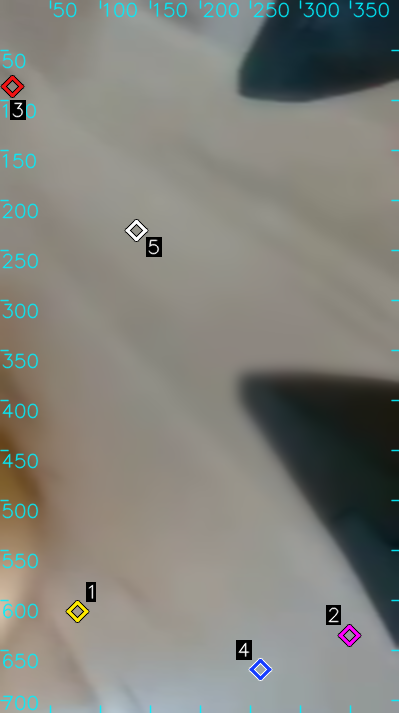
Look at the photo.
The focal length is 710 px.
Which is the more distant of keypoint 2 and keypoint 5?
keypoint 5
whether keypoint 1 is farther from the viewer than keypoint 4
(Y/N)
Y.
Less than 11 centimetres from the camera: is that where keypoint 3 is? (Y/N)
N.
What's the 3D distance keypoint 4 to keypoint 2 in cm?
3
